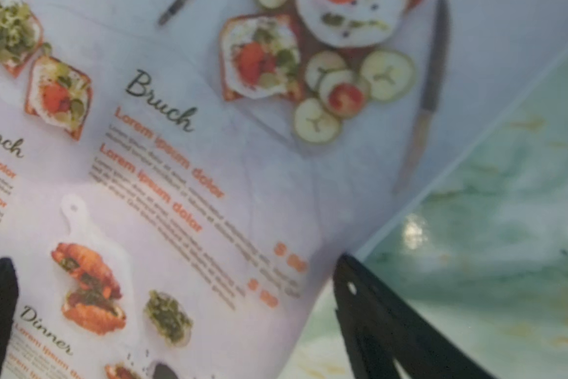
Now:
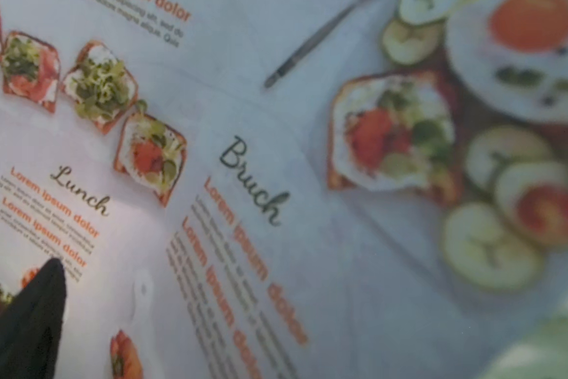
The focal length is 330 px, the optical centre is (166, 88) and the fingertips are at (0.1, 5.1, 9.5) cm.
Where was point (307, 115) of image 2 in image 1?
[200, 46]
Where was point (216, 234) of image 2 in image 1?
[139, 148]
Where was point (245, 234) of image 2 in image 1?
[165, 142]
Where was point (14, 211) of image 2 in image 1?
out of view
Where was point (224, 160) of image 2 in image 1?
[130, 91]
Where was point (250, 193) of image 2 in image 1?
[162, 112]
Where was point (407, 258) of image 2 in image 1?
[276, 135]
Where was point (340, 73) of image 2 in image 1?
[223, 12]
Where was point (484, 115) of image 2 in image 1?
[315, 45]
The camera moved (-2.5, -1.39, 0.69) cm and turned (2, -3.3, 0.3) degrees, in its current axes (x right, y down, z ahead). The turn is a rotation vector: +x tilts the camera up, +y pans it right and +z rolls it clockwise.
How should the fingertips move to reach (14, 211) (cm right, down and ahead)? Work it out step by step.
Same point in image 1: out of view, so can't triangulate
Depth by eye ≈ 13.1 cm
Right of the camera ≈ -6.1 cm
Down from the camera ≈ 4.6 cm
Offset = (right, down, depth) - fingertips = (-6.1, 4.6, 13.1) - (0.1, 5.1, 9.5) = (-6.2, -0.5, 3.6) cm
Would the fingertips close on that exact spot? no
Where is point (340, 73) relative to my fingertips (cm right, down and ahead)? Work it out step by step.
Same point in image 1: (223, 12)
Lens distortion: small
With the camera's turn undone = (223, 12) rotated by (-2, 3.3, -0.3) degrees = (242, 23)
Disparity in x = 242 - 340 = -98 px
Pixels from centre = 242 - 166 = 76 px
Depth = (focal length · move right - pixels from centre · move ahead) / disparity = (330 · (-2.5) - 76 · 0.69) / (-98) = (-825 - 52.44) / (-98) = -877.44 / (-98) = 9.0 cm
Right of the camera = (x - centre x) · depth / focal length = (340 - 166) · 9.0 / 330 = 4.7 cm
Down from the camera = (y - centre y) · depth / focal length = (73 - 88) · 9.0 / 330 = -0.4 cm
Offset = (right, down, depth) - fingertips = (4.7, -0.4, 9.0) - (0.1, 5.1, 9.5) = (4.6, -5.5, -0.5) cm
Would the fingertips close on that exact spot? no
